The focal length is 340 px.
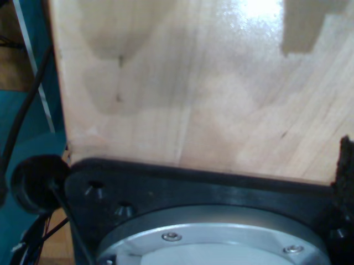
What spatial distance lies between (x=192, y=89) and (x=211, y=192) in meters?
0.05

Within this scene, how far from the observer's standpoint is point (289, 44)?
9.2cm

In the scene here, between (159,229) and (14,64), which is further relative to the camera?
(14,64)

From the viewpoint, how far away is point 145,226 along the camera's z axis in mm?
139

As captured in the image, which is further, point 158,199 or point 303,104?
point 158,199

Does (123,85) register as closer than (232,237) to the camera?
Yes

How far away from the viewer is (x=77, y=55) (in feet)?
0.32

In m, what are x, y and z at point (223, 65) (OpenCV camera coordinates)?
(0.014, -0.020, 0.097)

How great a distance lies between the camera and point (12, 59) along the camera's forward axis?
0.91 meters

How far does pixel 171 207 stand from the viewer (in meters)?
0.14

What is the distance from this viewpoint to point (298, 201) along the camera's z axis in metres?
0.13

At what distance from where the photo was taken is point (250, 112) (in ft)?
0.35

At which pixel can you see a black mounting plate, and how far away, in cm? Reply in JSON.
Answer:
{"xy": [210, 193], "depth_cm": 13.1}

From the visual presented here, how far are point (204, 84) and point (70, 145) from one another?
0.179 feet

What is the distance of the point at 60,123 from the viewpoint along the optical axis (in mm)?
994

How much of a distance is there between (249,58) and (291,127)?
0.102 ft

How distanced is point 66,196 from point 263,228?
8.0 cm

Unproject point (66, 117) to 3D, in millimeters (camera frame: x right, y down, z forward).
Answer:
(-36, -6, 112)
